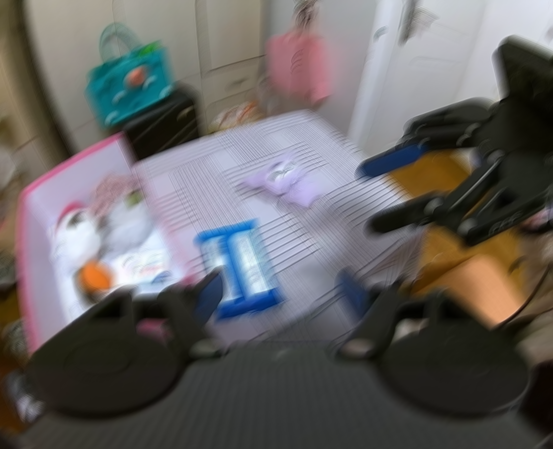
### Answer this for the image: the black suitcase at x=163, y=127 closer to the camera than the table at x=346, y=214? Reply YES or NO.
NO.

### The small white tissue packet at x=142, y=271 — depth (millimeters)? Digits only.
288

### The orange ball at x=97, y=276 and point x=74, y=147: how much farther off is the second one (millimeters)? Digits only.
530

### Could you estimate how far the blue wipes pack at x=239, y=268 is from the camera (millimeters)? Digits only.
315

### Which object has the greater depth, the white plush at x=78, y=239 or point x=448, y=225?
white plush at x=78, y=239

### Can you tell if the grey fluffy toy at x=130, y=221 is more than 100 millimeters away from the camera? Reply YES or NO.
YES.

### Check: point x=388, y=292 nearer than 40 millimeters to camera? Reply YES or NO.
NO.

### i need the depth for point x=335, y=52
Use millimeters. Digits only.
819

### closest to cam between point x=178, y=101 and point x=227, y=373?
point x=227, y=373

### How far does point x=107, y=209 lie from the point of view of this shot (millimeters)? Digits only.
312

